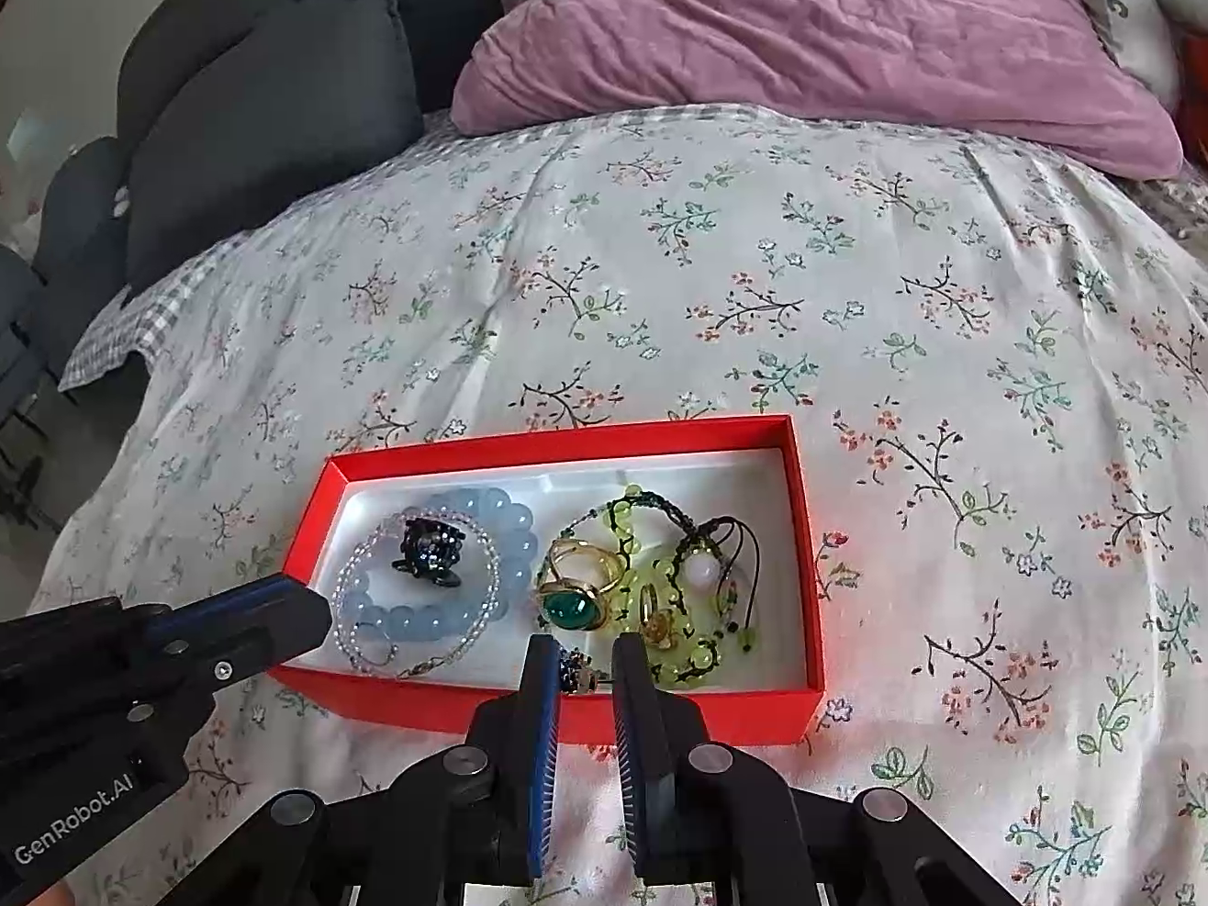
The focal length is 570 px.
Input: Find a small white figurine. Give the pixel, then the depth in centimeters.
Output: I'd need a view that shows the small white figurine, and this one doesn't.
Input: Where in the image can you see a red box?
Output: (559, 442)
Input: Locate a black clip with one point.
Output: (430, 551)
